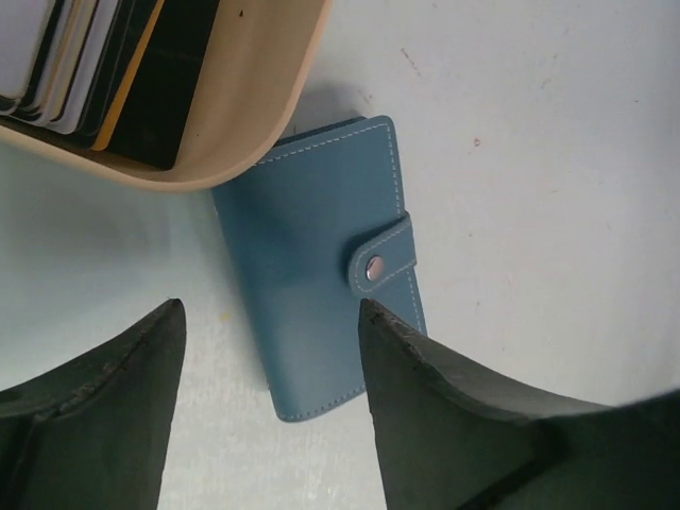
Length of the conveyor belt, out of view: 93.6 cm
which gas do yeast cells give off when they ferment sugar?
carbon dioxide

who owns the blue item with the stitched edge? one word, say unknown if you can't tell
Unknown

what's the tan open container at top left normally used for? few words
holding small items

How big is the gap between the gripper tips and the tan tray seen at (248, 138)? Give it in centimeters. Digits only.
5.5

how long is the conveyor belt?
The conveyor belt is 93.6 cm long.

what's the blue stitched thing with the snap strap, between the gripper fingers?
It looks like a small card holder or wallet.

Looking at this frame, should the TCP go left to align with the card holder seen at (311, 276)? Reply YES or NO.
NO

